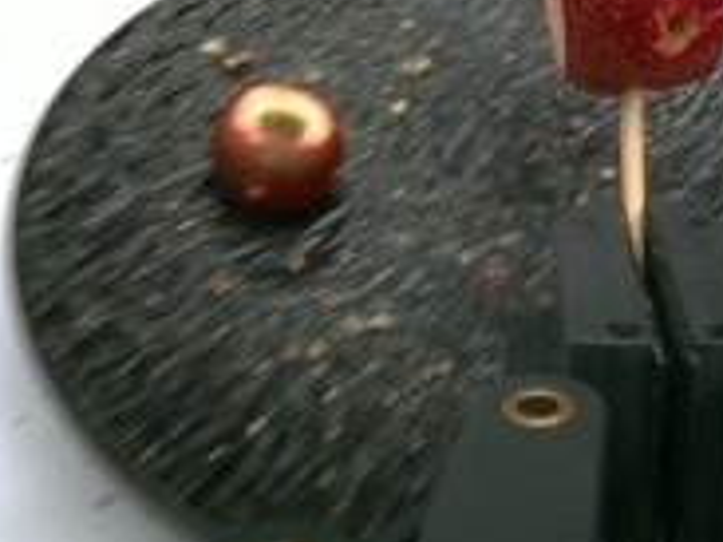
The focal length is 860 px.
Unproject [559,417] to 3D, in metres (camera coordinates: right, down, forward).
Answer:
(0.016, 0.012, 0.070)

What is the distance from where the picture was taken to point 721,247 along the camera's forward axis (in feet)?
0.290

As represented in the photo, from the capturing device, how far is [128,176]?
204 millimetres

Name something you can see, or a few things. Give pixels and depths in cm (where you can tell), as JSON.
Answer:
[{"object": "plate", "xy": [160, 401], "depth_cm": 16.7}, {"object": "skewer", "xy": [634, 152]}, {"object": "small loose fruit", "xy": [278, 148], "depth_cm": 19.8}]

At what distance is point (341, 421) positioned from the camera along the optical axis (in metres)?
0.171

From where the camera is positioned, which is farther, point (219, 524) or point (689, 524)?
point (219, 524)

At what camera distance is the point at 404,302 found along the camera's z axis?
0.194 m

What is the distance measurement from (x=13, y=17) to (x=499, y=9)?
139 mm

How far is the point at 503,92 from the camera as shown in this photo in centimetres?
24.1

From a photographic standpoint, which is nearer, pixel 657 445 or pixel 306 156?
pixel 657 445

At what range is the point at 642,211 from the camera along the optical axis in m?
0.103

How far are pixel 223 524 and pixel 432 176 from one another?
0.104m

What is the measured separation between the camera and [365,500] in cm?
15.8

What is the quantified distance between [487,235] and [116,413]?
0.300ft

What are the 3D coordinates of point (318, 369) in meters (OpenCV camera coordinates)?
(-0.008, 0.020, 0.180)

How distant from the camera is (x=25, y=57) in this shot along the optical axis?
10.04 inches

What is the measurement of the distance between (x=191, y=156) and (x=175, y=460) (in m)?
0.082

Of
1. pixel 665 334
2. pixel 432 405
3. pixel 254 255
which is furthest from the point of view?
pixel 254 255
